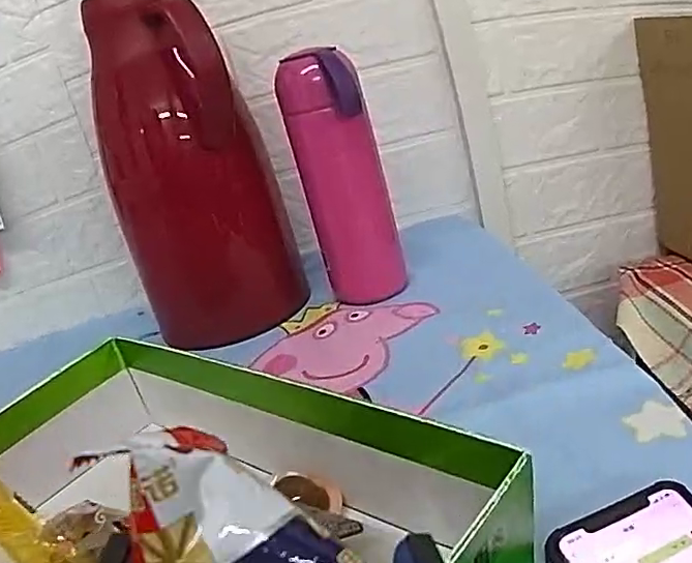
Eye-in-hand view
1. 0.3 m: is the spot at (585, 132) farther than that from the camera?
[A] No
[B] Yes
B
